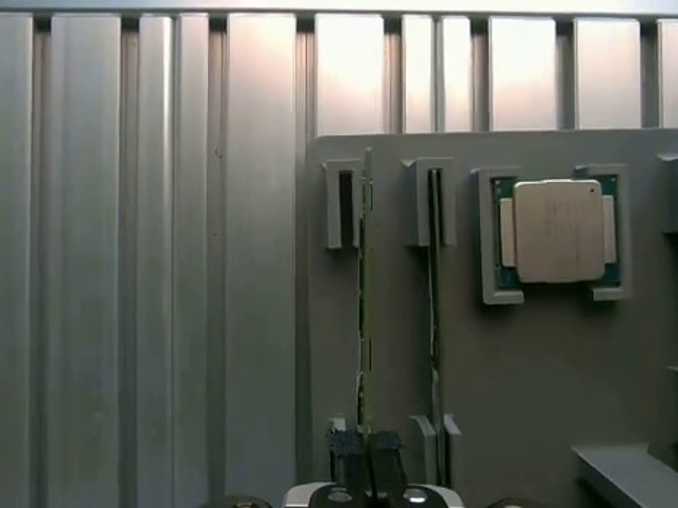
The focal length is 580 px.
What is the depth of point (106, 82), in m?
0.258
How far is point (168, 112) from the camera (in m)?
0.259
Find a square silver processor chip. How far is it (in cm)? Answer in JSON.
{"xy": [559, 213], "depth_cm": 23.9}
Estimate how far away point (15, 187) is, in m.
0.255
